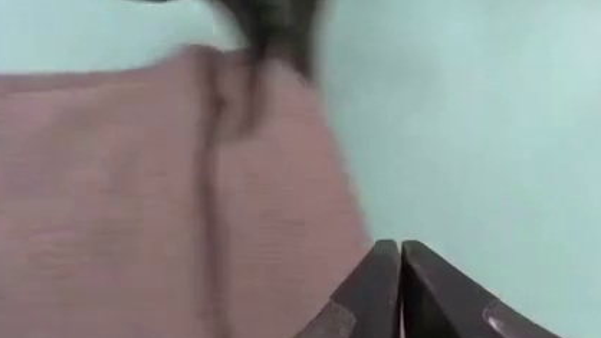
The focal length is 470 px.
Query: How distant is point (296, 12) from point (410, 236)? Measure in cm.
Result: ~14.9 cm
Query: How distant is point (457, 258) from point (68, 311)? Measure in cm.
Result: ~19.2 cm
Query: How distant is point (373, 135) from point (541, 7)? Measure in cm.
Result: ~22.1 cm
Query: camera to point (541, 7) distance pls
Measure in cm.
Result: ~38.4 cm
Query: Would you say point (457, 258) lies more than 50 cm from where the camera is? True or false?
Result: False
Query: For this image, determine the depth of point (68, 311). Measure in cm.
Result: ~22.2 cm
